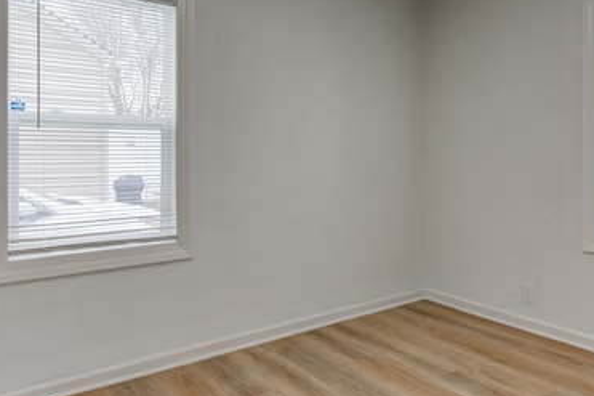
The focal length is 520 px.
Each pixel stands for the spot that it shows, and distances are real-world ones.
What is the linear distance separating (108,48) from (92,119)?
1.30ft

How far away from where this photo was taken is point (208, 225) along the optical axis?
328 centimetres

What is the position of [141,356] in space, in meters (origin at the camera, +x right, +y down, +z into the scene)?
(-0.86, 0.88, 3.09)

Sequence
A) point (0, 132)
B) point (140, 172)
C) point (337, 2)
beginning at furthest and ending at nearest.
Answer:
point (337, 2) > point (140, 172) > point (0, 132)

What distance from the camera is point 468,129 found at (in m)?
3.97

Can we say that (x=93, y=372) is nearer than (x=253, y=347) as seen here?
Yes

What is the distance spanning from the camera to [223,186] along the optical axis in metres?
3.31

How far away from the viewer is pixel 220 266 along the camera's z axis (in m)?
3.35

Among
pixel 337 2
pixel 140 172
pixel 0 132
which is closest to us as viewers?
pixel 0 132

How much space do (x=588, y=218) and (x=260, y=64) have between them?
2.34 m

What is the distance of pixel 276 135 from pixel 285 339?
4.48 ft

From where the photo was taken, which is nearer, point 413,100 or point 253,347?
point 253,347

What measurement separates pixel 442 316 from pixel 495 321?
38cm

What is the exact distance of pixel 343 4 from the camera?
3.77 m

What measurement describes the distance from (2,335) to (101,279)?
50 cm

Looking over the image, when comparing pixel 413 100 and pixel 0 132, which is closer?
pixel 0 132

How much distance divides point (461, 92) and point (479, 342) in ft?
6.08

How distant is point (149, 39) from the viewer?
2.96m

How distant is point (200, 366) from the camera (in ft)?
10.5

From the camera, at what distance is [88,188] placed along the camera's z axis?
2850mm

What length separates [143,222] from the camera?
307 cm

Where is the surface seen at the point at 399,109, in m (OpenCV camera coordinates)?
(0.85, -0.73, 4.20)

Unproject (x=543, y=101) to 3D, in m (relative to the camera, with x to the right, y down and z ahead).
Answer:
(1.69, -0.66, 3.43)
